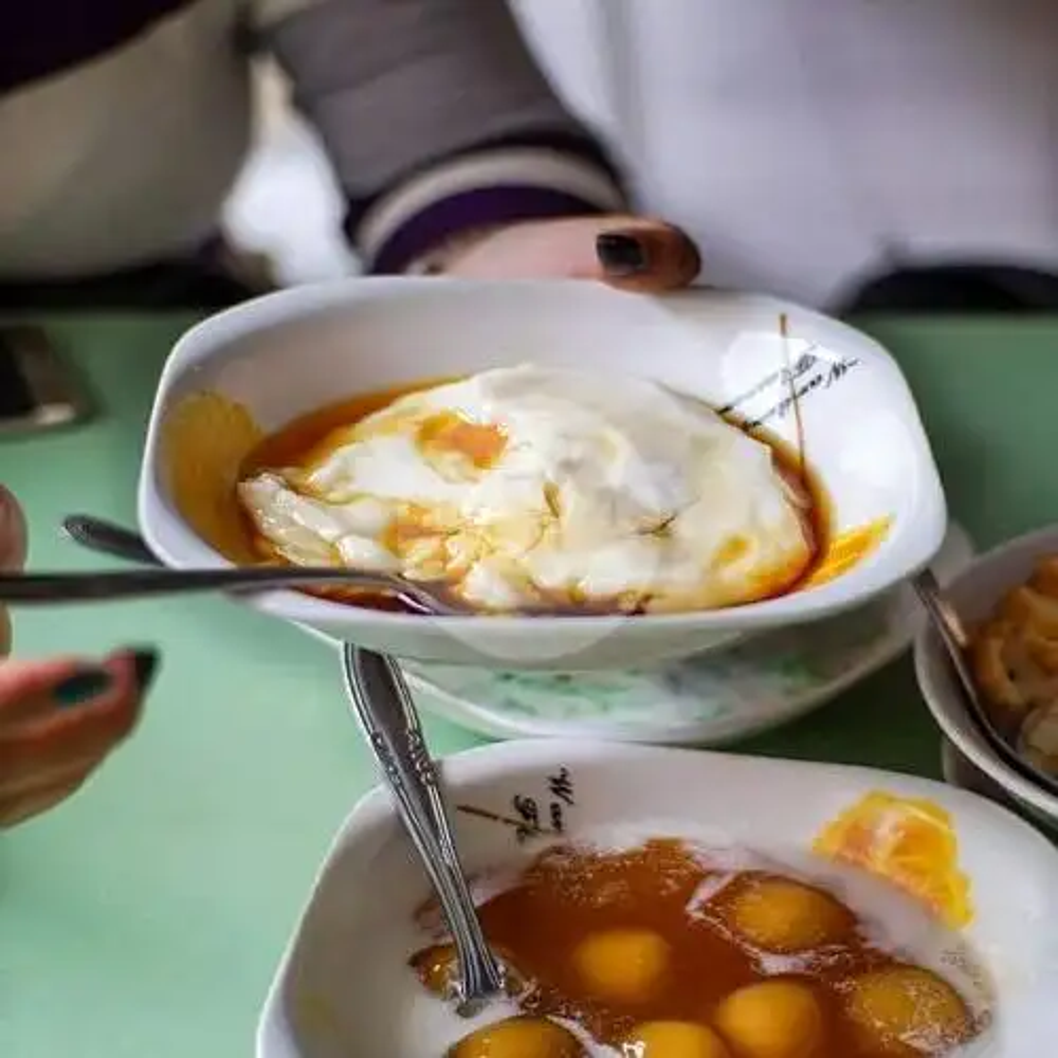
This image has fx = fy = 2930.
Please estimate how far the bowl with soft tofu pudding at 540,464 lies from the white ceramic bowl at 559,331. Give it in mm. Return JSON.
Answer: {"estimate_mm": 79}
Let me know the depth of the bowl with soft tofu pudding at 540,464. Give it in mm. Return JSON.
Answer: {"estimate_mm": 606}
The white ceramic bowl at 559,331 or point 587,159: which one is nearer the camera? Return JSON.
Answer: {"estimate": "white ceramic bowl at 559,331"}
If I drew a straight line from point 231,430 to point 322,451, how long would it be in mm? Return JSON.
Answer: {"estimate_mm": 20}
Depth estimate for point 322,451, please. Give it in mm. Return JSON.
Answer: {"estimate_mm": 632}
Where along the depth axis is point 231,430, counting from the camera in mm? Return JSON.
Answer: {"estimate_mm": 626}
Can you estimate how far point 798,441 is from point 587,159 in mm? Return JSON.
Answer: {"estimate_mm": 245}
